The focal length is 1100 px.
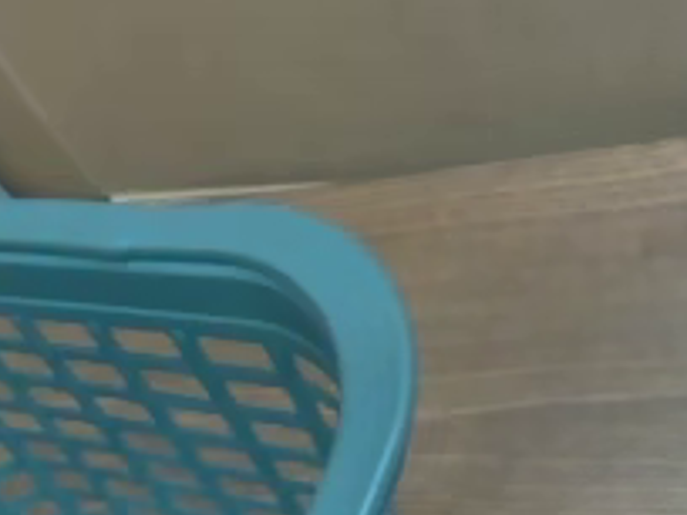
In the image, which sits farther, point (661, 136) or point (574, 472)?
point (661, 136)

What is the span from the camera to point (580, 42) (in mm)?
634

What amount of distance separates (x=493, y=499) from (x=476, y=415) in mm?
50

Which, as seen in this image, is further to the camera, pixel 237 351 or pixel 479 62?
pixel 479 62

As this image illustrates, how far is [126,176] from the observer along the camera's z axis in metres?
0.81

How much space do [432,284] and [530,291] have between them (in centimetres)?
5.5

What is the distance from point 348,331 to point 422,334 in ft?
1.16

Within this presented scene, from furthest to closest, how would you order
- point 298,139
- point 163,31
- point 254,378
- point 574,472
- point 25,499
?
point 298,139 → point 163,31 → point 574,472 → point 25,499 → point 254,378

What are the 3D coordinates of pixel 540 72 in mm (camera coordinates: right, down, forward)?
(105, -100, 655)

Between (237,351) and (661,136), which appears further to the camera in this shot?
(661,136)

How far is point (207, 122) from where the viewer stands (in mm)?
748

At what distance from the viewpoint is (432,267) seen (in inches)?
25.53

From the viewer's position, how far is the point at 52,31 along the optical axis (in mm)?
717

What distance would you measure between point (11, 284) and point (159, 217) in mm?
73

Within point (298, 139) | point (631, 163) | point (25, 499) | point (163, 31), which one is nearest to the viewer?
point (25, 499)

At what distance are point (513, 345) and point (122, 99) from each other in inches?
12.68

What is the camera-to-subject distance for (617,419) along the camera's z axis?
548mm

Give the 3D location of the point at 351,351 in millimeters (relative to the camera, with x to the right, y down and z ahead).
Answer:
(1, 23, 266)

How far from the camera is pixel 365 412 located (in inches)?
9.99

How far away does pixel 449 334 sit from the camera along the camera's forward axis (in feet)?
2.01

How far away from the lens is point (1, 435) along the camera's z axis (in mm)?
463

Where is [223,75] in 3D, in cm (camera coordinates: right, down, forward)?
(-7.8, -11.5, 71.2)

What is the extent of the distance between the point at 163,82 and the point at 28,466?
327mm
